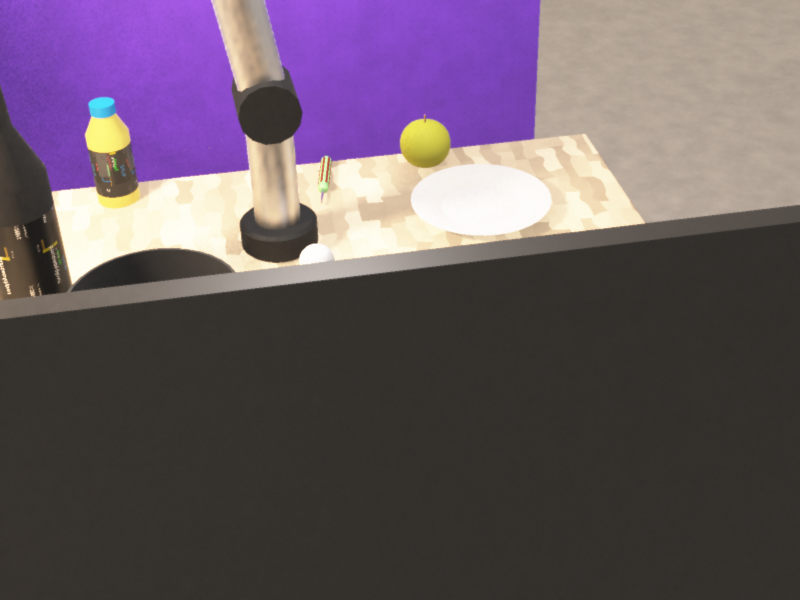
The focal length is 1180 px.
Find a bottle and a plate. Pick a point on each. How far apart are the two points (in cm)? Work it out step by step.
Bottle: at (111, 156), depth ≈ 141.4 cm
Plate: at (481, 199), depth ≈ 144.2 cm
Offset in the image plane ≈ 44.8 cm
Depth offset = 144.2 − 141.4 = 2.8 cm
Total distance = √(offset in the image plane² + depth offset²) = √(44.8² + 2.8²) = 44.9 cm
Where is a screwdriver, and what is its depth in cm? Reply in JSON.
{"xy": [324, 176], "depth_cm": 148.0}
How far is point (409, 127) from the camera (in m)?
1.49
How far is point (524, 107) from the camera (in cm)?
185.7
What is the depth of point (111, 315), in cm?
70.5
